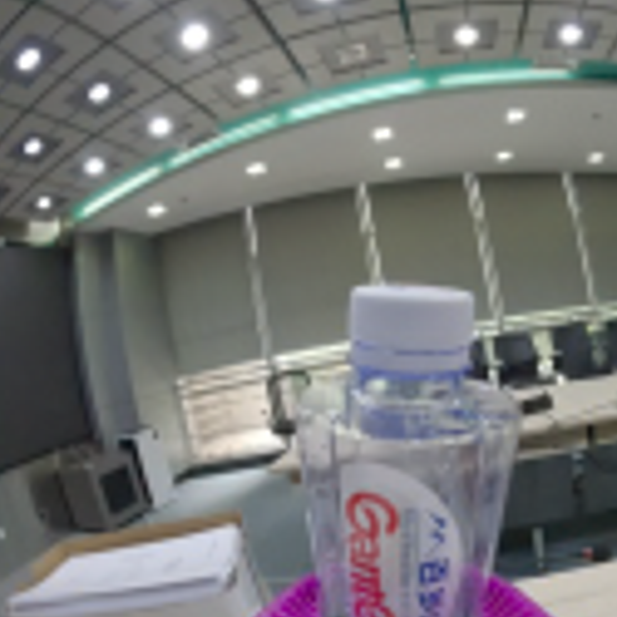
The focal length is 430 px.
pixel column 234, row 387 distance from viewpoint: 5.20 m
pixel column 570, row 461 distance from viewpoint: 1.57 m
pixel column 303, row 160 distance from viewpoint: 4.13 m
